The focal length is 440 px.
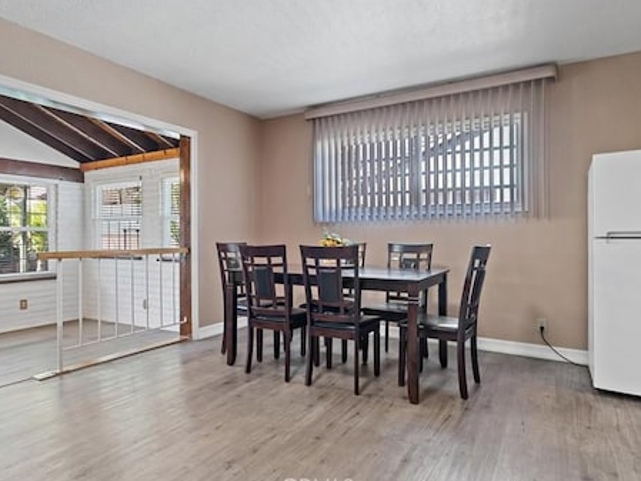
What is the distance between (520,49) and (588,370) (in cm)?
262

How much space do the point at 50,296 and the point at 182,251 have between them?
8.20ft

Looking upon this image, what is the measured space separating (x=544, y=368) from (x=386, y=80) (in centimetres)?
292

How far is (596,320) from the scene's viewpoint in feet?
10.0

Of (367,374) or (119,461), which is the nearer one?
(119,461)

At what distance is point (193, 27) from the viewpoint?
124 inches

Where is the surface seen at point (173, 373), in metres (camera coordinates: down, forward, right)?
(1.06, 3.45, -1.17)

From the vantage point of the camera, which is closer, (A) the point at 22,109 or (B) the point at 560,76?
(B) the point at 560,76

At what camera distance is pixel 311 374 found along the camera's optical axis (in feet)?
10.8

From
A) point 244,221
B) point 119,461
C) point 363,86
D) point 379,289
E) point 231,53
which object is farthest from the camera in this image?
point 244,221

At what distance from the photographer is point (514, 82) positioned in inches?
157

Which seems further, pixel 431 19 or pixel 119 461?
pixel 431 19

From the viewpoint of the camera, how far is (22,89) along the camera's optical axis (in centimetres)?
310

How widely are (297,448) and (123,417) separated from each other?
1.12 meters

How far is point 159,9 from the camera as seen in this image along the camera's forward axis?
2880mm

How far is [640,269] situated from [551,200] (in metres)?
1.22

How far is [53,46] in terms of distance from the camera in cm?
329

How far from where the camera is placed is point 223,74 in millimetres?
4096

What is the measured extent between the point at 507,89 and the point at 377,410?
3089 millimetres

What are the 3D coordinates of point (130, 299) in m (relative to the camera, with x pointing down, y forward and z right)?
(0.76, 5.64, -2.48)

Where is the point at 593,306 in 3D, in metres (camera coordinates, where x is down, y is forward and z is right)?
(0.46, 3.13, 1.89)

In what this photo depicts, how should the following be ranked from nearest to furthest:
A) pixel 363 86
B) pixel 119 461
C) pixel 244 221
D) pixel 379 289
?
pixel 119 461 < pixel 379 289 < pixel 363 86 < pixel 244 221

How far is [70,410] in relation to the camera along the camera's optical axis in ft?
8.84
